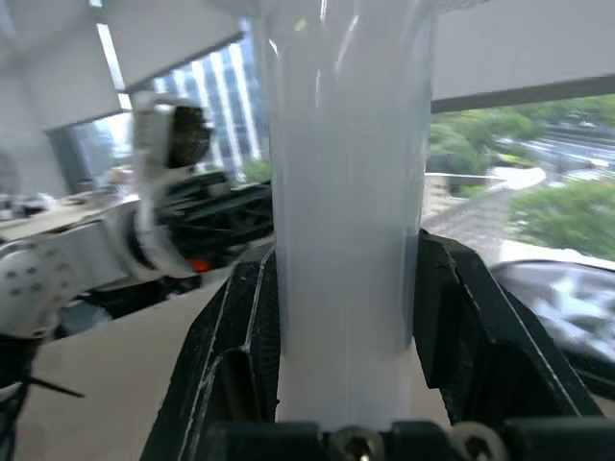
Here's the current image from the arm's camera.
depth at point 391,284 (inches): 3.2
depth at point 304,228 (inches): 3.1
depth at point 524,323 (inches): 2.4
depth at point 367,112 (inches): 2.8
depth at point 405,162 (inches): 3.0
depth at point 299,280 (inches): 3.3
